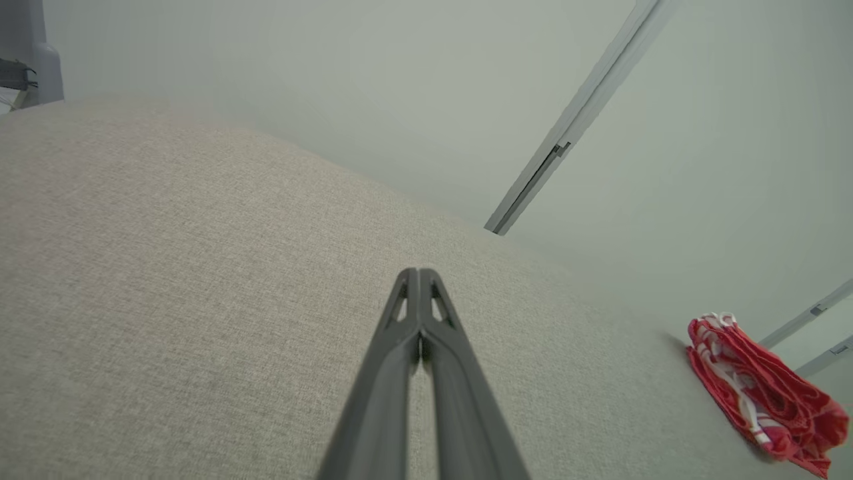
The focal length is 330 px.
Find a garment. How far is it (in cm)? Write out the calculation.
Pixel: (760, 393)
Opposite edges: (735, 428), (786, 366)
Size in the image = sqrt((786 - 735)^2 + (428 - 366)^2) = 80 px
Actual size ≈ 9.2 cm
Distance from the camera = focal length * actual size / size in the image = 330 * 9.2 / 80 = 37.9 cm
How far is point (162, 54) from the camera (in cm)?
57.8
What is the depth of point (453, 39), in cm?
58.8
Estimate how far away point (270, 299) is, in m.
0.216
